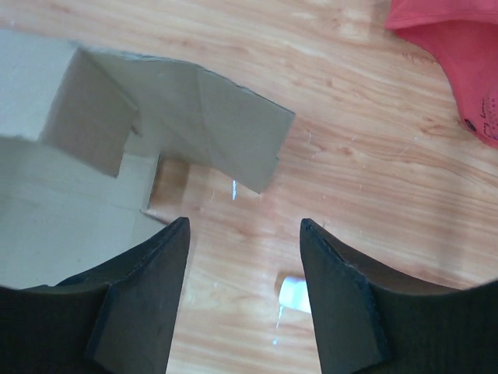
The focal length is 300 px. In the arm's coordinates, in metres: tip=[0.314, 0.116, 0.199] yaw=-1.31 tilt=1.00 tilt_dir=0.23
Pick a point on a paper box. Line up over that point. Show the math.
Paper box: at (90, 116)
Where the gripper would land: (231, 225)
Gap right in the picture: about -0.082 m
Gap up in the picture: about 0.061 m
Picture right, in the arm's axes = (cos(yaw), sin(yaw)) = (cos(-1.31), sin(-1.31)) = (0.258, -0.966)
Picture up, in the arm's axes = (-sin(yaw), cos(yaw)) = (0.966, 0.258)
Move = gap right * picture right + gap up * picture up = -0.082 * (0.258, -0.966) + 0.061 * (0.966, 0.258) = (0.038, 0.095) m
Target = tip + move = (0.314, 0.116) + (0.038, 0.095) = (0.352, 0.211) m
Distance to move = sqrt(0.038^2 + 0.095^2) = 0.102 m
Lined up to begin with (within 0.02 m)? 0.102 >= 0.02, so no
